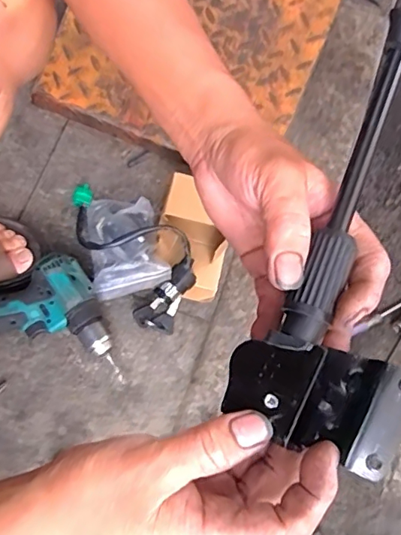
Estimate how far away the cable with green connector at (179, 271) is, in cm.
69.1
